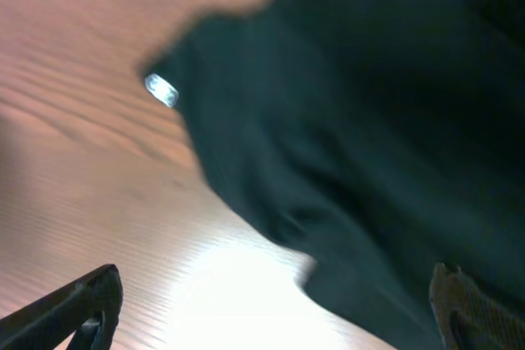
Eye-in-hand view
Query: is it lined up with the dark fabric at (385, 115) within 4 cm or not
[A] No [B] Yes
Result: A
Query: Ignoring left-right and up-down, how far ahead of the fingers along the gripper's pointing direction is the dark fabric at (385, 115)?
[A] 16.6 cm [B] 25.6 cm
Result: A
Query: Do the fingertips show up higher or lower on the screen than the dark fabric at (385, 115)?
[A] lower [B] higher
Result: A
